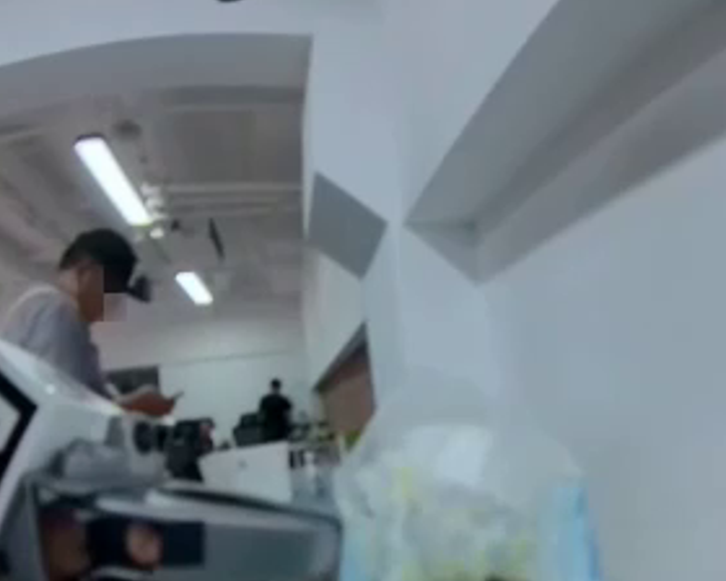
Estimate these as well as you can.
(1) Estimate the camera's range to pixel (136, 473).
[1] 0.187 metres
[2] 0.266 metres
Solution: 1
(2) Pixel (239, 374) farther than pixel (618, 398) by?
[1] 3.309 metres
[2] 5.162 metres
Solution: 2
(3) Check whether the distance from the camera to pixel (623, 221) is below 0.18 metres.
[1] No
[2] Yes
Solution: 1
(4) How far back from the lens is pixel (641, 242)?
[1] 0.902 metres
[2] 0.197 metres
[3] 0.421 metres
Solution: 3
